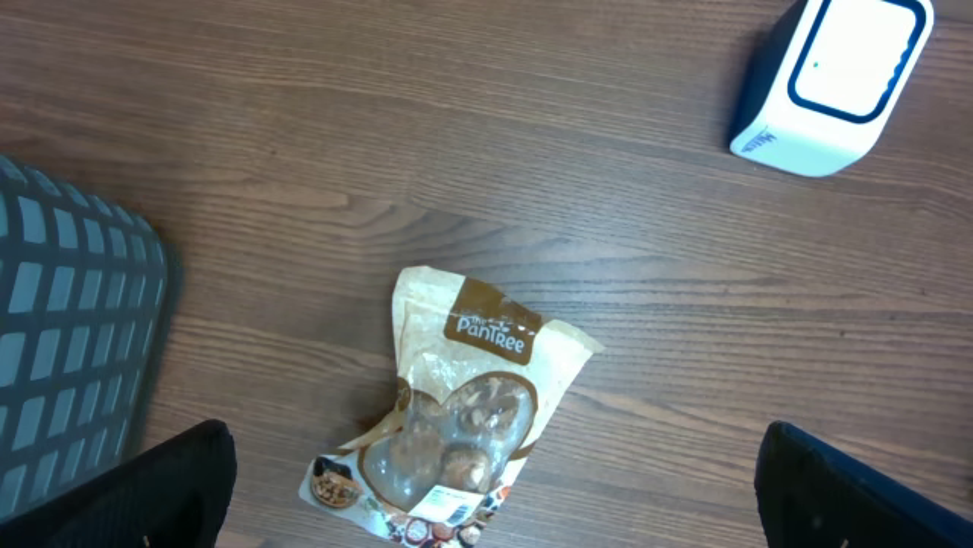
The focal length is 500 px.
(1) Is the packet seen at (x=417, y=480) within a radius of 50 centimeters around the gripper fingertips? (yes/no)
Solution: yes
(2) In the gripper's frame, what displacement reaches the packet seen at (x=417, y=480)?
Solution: left by 4.9 centimeters, then down by 20.3 centimeters, then forward by 17.2 centimeters
